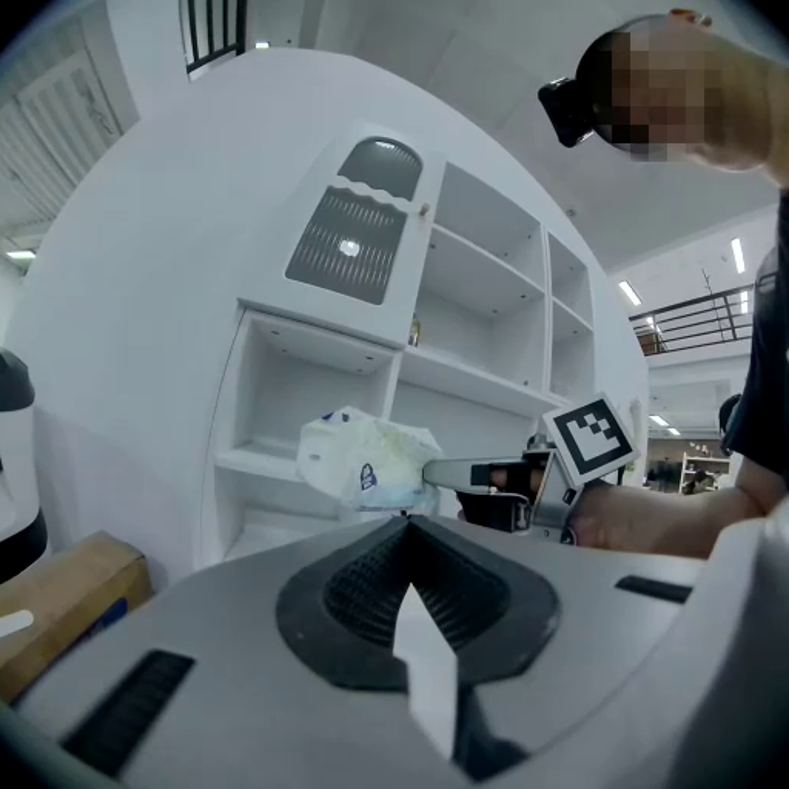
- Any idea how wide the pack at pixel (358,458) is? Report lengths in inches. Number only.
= 3.4
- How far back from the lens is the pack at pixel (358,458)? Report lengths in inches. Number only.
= 8.0
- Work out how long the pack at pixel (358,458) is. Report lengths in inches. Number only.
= 5.0
